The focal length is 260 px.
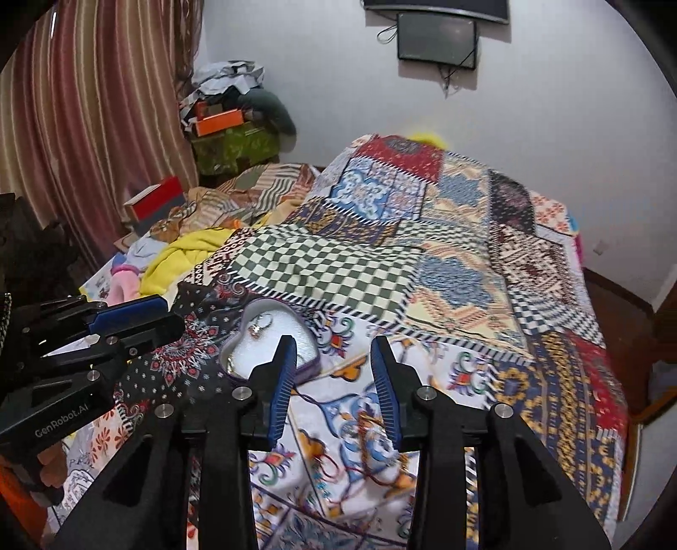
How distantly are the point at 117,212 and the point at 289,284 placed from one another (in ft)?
5.319

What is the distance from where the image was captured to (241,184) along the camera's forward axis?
41.67 inches

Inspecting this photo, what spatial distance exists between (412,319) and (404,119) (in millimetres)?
1346

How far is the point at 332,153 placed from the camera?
1.557 metres

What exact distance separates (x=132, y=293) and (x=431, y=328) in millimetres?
646

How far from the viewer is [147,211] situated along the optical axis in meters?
0.929

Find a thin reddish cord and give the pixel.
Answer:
(376, 481)

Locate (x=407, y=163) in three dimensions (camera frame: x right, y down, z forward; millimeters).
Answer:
(210, -313, 636)

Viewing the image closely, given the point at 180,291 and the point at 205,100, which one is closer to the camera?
the point at 180,291

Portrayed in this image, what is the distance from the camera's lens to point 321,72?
3.905ft

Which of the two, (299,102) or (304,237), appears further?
(299,102)

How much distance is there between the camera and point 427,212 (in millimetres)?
556

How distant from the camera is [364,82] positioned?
3.746ft

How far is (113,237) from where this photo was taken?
121.7 centimetres

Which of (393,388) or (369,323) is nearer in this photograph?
(393,388)

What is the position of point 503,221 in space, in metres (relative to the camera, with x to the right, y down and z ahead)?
(0.419, -0.139, 0.521)

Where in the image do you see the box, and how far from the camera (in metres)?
[271,311], 0.284 metres

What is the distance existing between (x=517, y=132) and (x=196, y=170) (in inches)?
78.42

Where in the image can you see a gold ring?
[229, 362]

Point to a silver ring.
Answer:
(257, 328)

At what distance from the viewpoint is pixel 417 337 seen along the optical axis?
0.254m
